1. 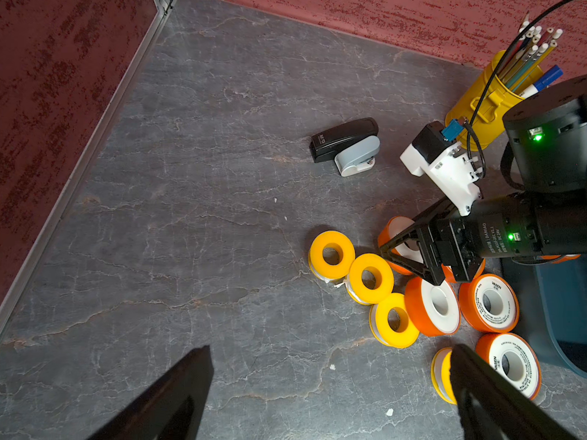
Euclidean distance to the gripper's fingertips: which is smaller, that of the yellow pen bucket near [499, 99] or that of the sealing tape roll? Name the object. sealing tape roll
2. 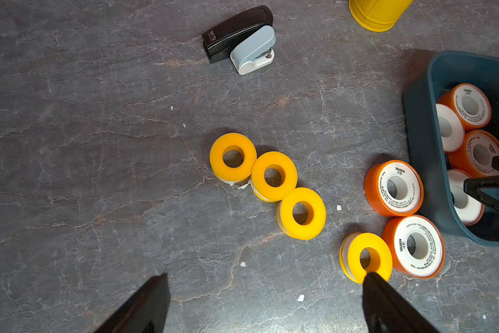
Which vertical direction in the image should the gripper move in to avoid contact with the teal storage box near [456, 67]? down
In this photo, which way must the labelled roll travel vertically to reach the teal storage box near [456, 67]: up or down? up
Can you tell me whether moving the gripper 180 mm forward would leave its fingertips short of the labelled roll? No
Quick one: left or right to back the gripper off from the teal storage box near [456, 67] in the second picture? left
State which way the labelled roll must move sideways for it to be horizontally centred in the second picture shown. left
